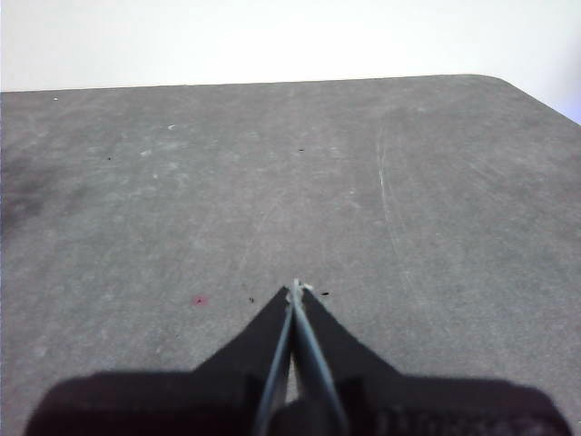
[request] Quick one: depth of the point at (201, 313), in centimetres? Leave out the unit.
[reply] 28.2
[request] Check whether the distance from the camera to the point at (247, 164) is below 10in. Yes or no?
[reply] no
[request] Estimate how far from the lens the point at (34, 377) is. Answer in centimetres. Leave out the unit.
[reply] 24.1
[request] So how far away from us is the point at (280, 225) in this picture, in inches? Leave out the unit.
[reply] 14.4
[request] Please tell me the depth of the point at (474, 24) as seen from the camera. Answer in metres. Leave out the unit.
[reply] 0.691
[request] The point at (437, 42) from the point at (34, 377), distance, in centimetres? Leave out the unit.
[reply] 72.5
